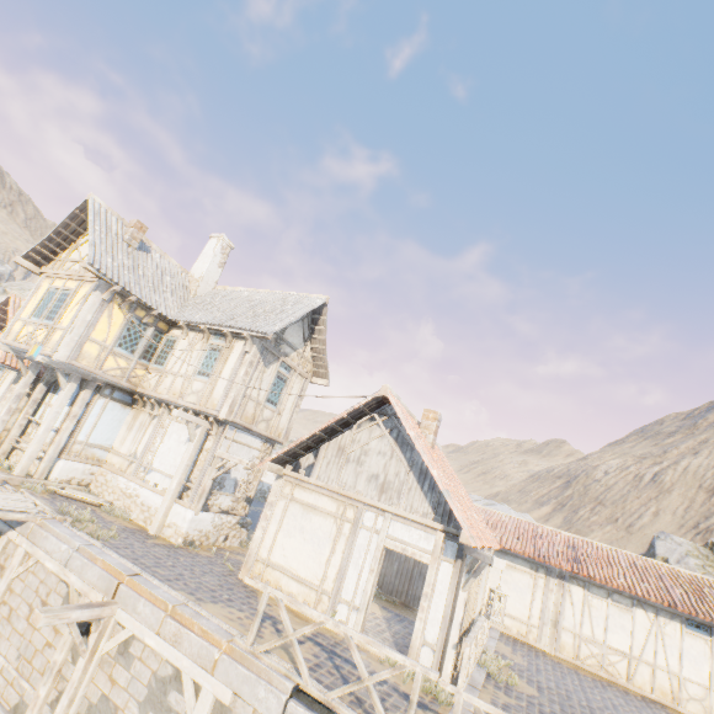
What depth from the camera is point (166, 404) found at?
1460 centimetres

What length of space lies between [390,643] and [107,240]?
15716 millimetres

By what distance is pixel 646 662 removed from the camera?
14.0m

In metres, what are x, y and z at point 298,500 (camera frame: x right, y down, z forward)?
(-1.69, 4.11, 11.31)

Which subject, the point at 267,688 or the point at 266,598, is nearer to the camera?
the point at 267,688

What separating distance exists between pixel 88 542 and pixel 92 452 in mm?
6352

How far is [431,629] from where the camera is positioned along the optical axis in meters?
8.94

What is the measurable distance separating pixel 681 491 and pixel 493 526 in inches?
1908

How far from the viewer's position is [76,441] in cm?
1394

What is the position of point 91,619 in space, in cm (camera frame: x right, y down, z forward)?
(-505, 500, 747)

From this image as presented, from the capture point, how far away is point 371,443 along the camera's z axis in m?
11.1

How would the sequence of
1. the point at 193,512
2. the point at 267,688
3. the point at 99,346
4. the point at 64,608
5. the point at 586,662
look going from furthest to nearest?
the point at 586,662 → the point at 99,346 → the point at 193,512 → the point at 64,608 → the point at 267,688

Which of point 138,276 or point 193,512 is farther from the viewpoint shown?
point 138,276

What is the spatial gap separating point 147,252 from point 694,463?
70.0 m

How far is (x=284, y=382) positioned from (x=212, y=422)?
131 inches

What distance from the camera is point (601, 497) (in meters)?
56.8

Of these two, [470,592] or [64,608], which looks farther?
[470,592]

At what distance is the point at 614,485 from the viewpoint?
58.2 meters

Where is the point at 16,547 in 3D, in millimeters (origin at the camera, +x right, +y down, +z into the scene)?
(-8439, 4714, 9690)

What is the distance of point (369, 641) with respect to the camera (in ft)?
20.5

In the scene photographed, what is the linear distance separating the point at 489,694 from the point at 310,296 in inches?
536

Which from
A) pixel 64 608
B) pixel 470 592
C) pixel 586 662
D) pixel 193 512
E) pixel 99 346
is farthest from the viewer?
pixel 586 662

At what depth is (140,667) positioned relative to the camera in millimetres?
7299
